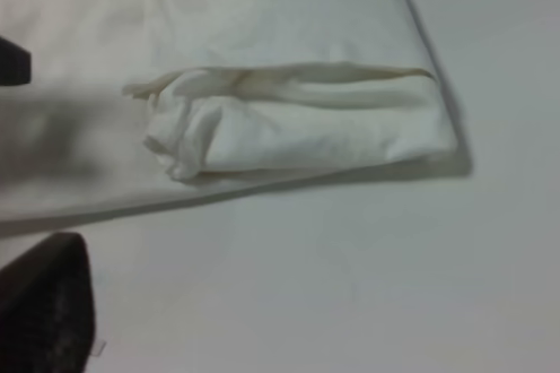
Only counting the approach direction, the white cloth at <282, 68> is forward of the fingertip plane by 34 cm.
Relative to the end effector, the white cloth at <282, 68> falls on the left.
